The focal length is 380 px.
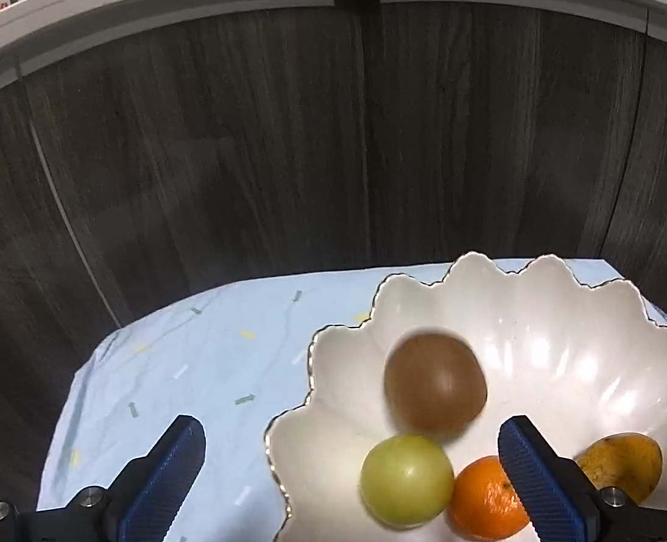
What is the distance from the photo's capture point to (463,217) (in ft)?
1.663

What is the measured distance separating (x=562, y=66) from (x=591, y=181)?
13.3 centimetres

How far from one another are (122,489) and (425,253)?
1.876 feet

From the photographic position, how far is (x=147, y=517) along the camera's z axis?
0.064 meters

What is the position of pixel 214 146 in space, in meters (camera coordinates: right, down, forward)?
(-0.138, -0.148, 0.408)

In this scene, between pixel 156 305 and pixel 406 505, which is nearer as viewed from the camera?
pixel 406 505

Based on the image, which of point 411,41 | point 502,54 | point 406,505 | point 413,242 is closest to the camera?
point 406,505

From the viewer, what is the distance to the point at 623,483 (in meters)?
0.129

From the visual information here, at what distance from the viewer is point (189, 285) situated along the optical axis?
455mm

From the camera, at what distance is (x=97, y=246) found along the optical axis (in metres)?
0.347

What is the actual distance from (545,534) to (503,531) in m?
0.101

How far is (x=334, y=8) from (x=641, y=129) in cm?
40.6

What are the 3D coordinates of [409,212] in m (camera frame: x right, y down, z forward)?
(0.118, -0.094, 0.581)

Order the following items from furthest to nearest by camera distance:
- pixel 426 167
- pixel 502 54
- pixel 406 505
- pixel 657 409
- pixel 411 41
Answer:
pixel 426 167
pixel 411 41
pixel 502 54
pixel 657 409
pixel 406 505

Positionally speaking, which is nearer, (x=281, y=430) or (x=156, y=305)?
(x=281, y=430)

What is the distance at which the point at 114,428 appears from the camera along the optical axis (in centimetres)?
22.4

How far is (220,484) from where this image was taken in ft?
0.640

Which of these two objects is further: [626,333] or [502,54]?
[502,54]

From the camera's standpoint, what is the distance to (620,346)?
20.3 cm

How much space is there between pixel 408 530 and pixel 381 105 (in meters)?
0.524

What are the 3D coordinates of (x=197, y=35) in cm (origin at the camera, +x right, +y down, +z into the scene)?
(-14.7, -25.8, 32.9)

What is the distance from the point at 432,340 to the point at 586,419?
5.08 inches

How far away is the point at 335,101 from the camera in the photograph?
1.650ft
